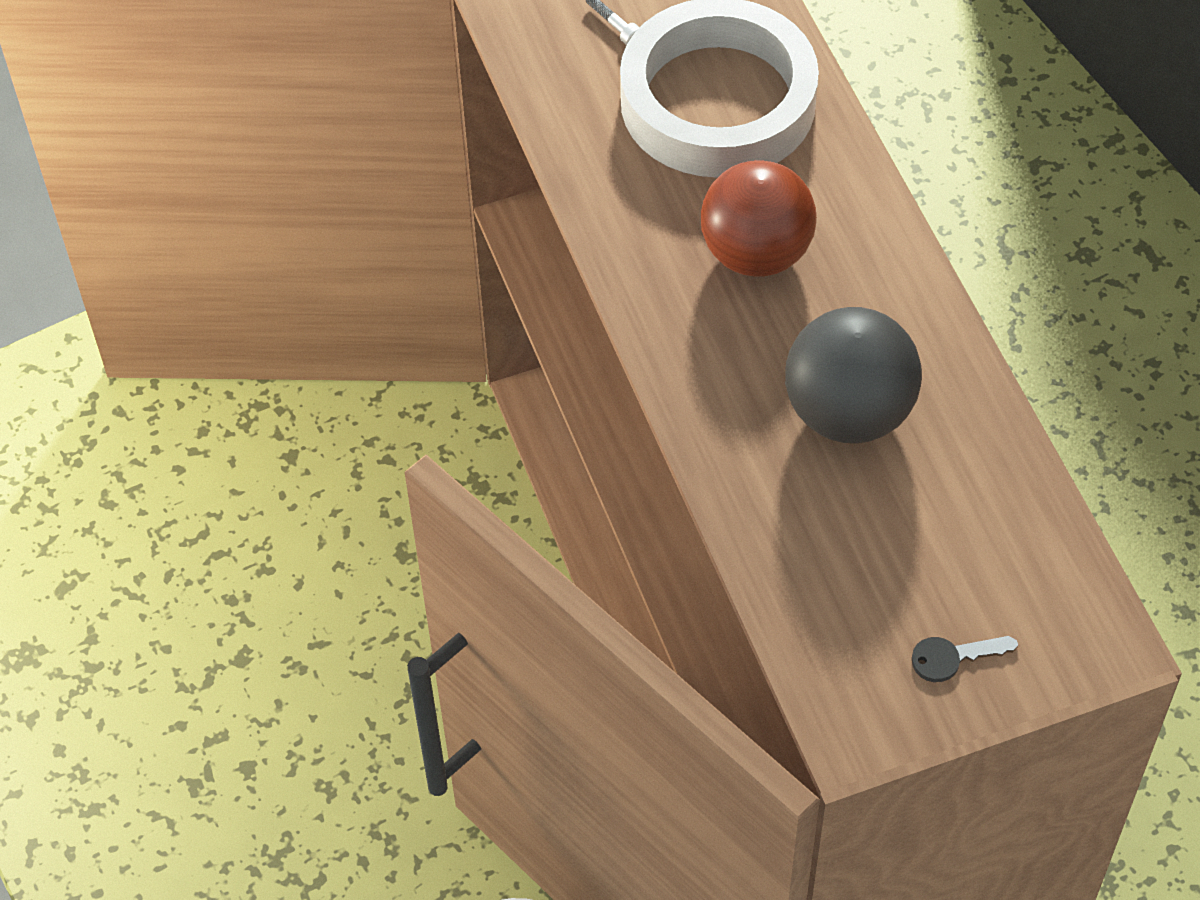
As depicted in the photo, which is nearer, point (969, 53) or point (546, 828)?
point (546, 828)

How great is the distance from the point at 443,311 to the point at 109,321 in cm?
21.8

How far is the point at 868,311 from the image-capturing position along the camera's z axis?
3.785 feet

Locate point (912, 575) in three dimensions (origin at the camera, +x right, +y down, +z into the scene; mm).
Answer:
(143, 58, 1142)

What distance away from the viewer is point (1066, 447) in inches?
64.03

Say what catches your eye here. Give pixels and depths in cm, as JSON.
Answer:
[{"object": "key", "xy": [951, 655], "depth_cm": 111.5}]

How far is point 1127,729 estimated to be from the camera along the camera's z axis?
3.727ft

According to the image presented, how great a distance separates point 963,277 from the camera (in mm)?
1703

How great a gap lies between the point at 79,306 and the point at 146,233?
42.02 inches

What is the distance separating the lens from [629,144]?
128.5cm

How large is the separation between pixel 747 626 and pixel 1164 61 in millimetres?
743

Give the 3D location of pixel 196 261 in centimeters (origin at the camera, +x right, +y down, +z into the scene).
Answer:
(-25.2, -11.8, 155.6)

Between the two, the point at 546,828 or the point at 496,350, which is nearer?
the point at 546,828

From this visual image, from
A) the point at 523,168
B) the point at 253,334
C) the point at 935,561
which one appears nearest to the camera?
the point at 935,561

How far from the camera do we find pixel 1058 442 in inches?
64.12

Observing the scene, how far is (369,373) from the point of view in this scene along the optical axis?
5.427 feet

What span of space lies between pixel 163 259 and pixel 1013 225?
23.10 inches

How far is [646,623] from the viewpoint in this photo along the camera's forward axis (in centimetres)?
155.4
